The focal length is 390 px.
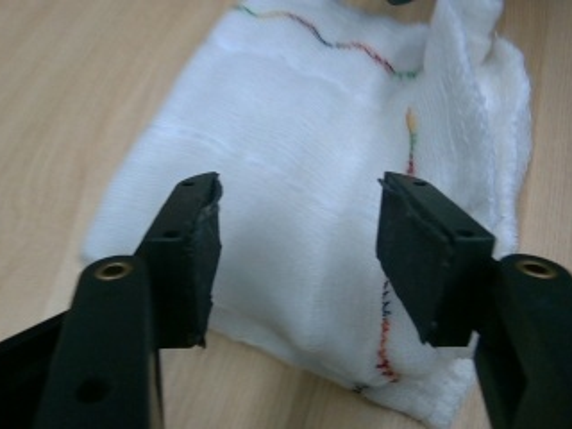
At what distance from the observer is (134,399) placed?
0.157 ft

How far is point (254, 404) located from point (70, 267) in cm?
8.5

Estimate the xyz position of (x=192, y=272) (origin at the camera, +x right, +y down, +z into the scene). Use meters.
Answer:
(-0.019, 0.012, 0.077)

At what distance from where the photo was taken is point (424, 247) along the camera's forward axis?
0.267 ft

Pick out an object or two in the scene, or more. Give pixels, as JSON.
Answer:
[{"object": "cloth", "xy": [322, 170]}]

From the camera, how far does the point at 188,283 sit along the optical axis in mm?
77

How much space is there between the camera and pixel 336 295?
122 millimetres

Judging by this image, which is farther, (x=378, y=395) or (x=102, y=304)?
(x=378, y=395)

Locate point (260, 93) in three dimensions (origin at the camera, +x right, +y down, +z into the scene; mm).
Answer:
(-10, -46, 147)

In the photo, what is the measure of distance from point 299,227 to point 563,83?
14.9 cm

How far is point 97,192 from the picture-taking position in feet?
0.517

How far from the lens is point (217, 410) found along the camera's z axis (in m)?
0.124

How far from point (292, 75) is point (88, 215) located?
99 mm

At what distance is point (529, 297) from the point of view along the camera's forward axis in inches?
2.55

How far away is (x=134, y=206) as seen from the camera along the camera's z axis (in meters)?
0.117

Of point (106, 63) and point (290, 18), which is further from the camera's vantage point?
point (106, 63)

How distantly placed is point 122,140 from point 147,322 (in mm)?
129

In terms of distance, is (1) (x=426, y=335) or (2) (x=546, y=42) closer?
(1) (x=426, y=335)
